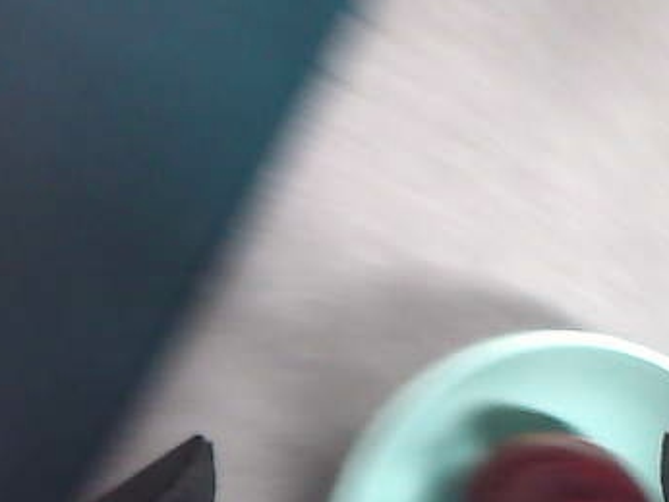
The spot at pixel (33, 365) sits 28.8 cm from the camera.
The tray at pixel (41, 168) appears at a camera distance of 30.3 cm.
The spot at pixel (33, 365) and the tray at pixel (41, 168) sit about 6.5 cm from each other.
